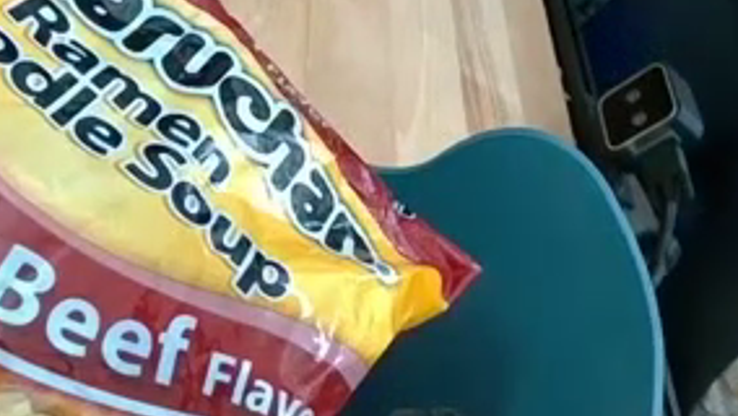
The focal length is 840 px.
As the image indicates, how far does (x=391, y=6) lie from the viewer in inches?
17.02

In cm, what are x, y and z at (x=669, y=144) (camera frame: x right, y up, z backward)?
(16.1, 3.3, -46.4)

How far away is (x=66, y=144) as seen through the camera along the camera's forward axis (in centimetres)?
10.1

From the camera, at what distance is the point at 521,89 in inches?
19.03

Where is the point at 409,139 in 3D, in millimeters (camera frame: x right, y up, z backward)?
(17, 30, -379)

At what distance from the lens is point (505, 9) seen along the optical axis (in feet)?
1.718

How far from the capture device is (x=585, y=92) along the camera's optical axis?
0.521 metres

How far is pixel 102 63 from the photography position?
0.110 meters

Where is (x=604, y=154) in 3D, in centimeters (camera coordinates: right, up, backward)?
(13.2, 2.9, -48.5)

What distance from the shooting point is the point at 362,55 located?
389mm

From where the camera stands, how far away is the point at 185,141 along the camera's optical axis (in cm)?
11.2

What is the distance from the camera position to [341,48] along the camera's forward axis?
1.252 ft

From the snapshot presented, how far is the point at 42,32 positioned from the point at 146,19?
1.5 cm
